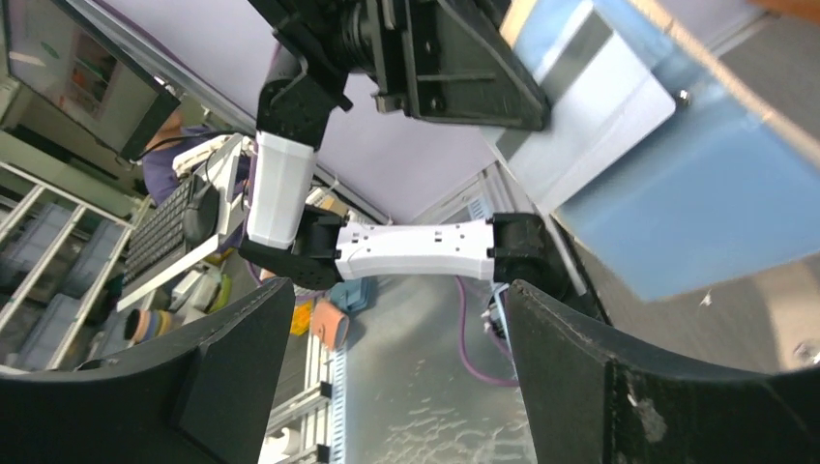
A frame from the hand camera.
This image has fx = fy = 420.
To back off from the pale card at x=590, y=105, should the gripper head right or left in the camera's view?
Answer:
left
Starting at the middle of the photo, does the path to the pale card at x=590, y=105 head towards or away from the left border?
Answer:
away from
